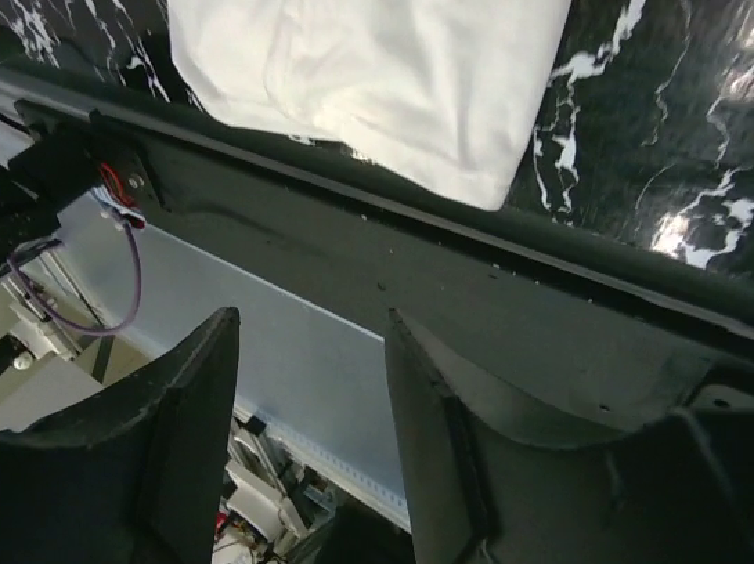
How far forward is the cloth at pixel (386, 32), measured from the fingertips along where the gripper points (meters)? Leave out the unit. 0.130
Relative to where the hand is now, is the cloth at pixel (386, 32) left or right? right
